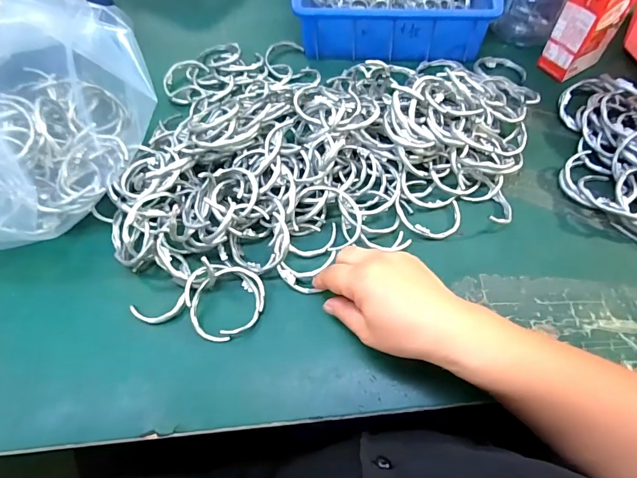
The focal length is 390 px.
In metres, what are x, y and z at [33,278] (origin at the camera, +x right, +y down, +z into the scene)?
(-0.269, 0.037, 0.384)

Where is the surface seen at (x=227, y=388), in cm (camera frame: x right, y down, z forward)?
(-7.4, 12.1, 33.1)

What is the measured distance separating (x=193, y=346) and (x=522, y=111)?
0.407m

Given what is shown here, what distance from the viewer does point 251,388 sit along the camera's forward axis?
0.330 m

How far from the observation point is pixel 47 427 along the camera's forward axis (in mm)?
325

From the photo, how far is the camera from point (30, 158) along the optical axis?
380 mm

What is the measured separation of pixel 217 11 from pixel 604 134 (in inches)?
21.11

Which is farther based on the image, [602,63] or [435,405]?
[602,63]

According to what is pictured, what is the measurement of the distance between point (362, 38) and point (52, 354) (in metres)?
0.461

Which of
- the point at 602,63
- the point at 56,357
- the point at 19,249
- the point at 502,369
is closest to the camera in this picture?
the point at 502,369

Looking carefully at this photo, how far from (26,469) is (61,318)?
0.794 metres

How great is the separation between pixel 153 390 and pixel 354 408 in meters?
0.164

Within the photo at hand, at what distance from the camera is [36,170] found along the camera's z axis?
1.273 feet

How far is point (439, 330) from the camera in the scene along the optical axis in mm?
271

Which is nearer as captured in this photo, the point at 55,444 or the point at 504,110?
the point at 55,444

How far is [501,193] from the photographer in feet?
1.284

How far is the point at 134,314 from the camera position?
0.358 metres

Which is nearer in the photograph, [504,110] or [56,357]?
[56,357]

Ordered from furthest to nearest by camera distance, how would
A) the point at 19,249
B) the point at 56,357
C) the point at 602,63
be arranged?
the point at 602,63 → the point at 19,249 → the point at 56,357

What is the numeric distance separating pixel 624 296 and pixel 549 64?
28.6 centimetres

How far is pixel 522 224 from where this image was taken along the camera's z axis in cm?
37.6

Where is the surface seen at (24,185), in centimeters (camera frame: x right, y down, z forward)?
(-27.4, -5.0, 37.6)

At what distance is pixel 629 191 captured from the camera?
0.374 m
